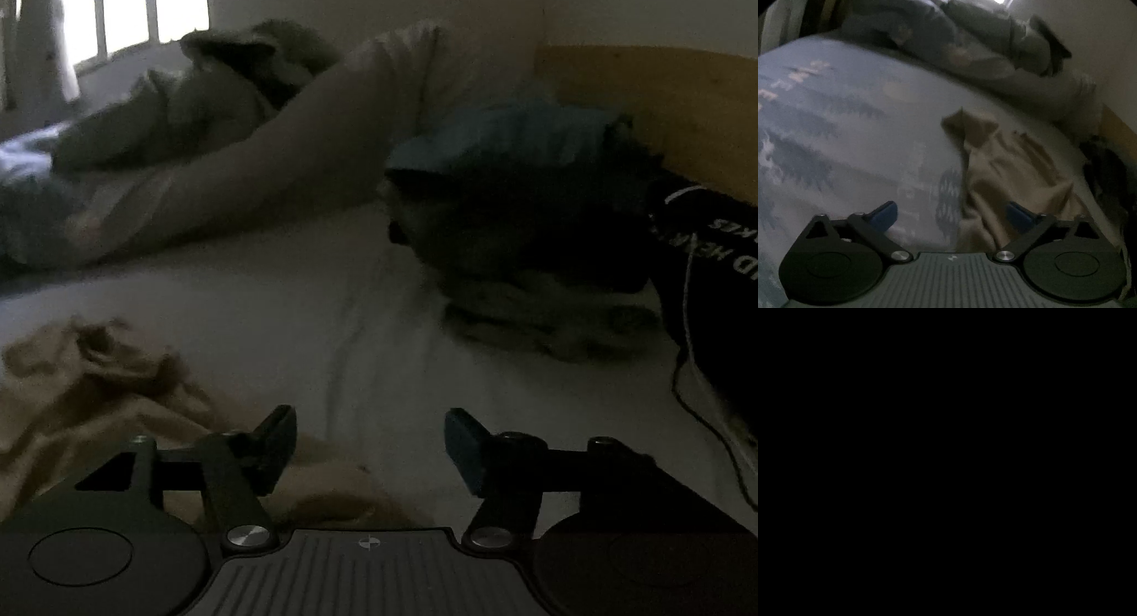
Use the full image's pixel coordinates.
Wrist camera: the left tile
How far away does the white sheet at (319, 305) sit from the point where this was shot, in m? 0.457 meters, roughly.
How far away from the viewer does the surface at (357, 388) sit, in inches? Estimated at 13.3 inches.
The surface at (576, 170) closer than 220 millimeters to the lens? nope
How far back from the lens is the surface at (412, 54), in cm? Around 72.9 centimeters.
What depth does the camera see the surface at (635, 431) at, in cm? That's 25.3 centimeters.
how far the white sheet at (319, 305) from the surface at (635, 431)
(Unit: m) It comes to 0.342 meters.
